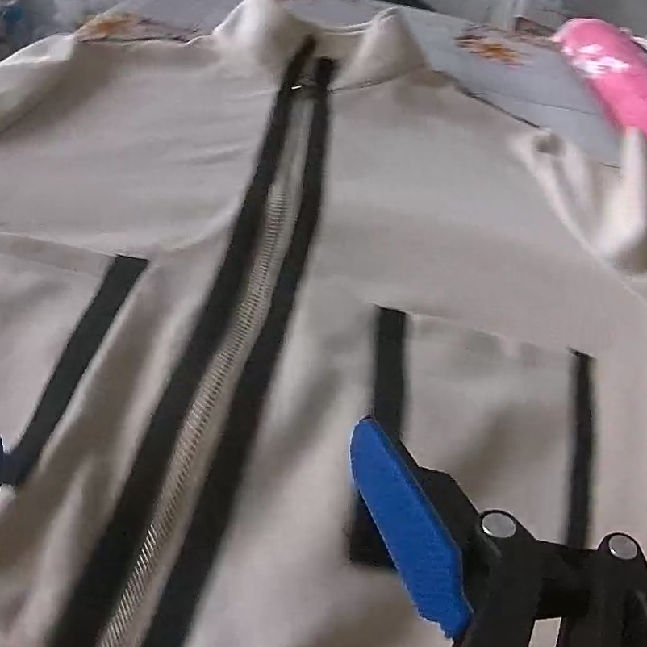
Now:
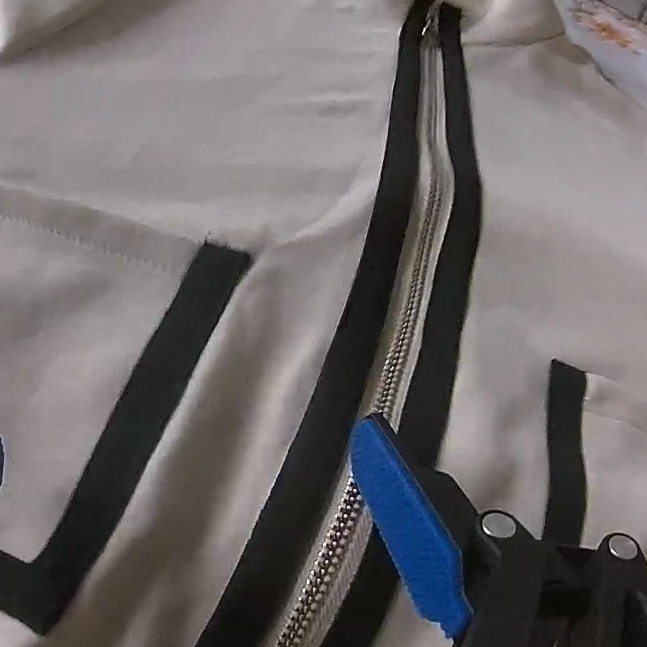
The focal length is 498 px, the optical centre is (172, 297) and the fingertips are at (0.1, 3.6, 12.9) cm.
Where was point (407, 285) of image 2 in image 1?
[255, 269]
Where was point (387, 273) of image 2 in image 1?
[240, 263]
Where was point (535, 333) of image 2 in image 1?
[365, 290]
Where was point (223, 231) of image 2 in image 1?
[129, 248]
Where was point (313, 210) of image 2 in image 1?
[192, 228]
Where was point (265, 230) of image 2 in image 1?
[158, 245]
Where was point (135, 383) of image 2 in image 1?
[72, 342]
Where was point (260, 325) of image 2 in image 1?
[153, 301]
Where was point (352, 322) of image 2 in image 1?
[216, 295]
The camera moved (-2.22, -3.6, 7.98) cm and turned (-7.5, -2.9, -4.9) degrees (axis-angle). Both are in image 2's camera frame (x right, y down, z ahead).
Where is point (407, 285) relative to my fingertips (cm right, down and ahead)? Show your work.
Same point in image 1: (255, 269)
Lens distortion: too large to triangulate
Estimated depth ≈ 15.0 cm
Right of the camera ≈ 7.7 cm
Down from the camera ≈ -0.4 cm
From the fingertips = (right, down, depth) - fingertips = (7.7, -0.4, 15.0) - (0.1, 3.6, 12.9) = (7.6, -4.0, 2.1) cm
If I closed now, would that point be between the fingertips? no
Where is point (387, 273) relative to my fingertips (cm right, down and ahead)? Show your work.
Same point in image 1: (240, 263)
Lens distortion: too large to triangulate
Estimated depth ≈ 15.2 cm
Right of the camera ≈ 7.0 cm
Down from the camera ≈ -0.8 cm
From the fingertips = (right, down, depth) - fingertips = (7.0, -0.8, 15.2) - (0.1, 3.6, 12.9) = (6.9, -4.4, 2.3) cm
If I closed now, would that point be between the fingertips? no
